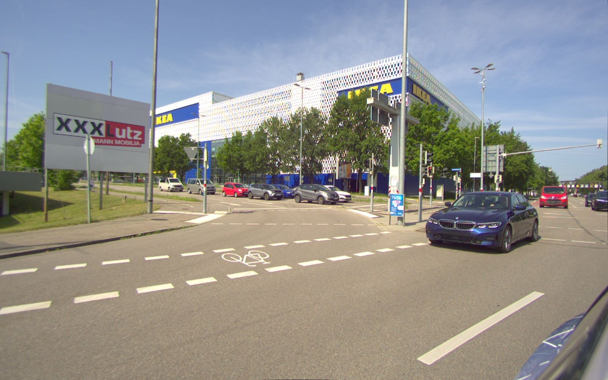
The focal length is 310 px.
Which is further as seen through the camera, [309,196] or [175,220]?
[309,196]

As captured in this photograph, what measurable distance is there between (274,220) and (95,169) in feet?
37.0

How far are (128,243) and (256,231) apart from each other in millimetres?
3654

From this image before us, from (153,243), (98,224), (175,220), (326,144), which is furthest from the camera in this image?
(326,144)

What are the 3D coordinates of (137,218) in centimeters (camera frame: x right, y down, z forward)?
(-640, 120, 1240)

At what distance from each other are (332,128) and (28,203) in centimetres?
4530

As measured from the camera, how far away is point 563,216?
680 inches

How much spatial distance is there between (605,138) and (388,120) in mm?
24830

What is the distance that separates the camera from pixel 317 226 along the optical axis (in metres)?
11.8

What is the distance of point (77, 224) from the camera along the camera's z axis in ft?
34.3

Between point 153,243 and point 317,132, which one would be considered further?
point 317,132

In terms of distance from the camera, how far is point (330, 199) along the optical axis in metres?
24.5

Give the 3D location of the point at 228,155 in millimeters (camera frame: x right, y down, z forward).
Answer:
(-17132, -7099, 75450)

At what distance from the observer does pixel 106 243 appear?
309 inches

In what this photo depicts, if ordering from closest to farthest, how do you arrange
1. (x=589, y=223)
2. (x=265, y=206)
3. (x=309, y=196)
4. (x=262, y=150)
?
1. (x=589, y=223)
2. (x=265, y=206)
3. (x=309, y=196)
4. (x=262, y=150)

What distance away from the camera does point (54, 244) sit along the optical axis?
7.27 m

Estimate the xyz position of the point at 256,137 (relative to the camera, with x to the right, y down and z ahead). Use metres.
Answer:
(-9.40, -10.35, 68.94)

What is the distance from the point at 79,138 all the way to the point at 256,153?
180ft

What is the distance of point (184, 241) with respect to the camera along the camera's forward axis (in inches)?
328

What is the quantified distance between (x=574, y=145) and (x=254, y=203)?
30.4m

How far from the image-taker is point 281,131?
7567cm

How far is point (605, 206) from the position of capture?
2268 centimetres

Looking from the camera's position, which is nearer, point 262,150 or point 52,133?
point 52,133
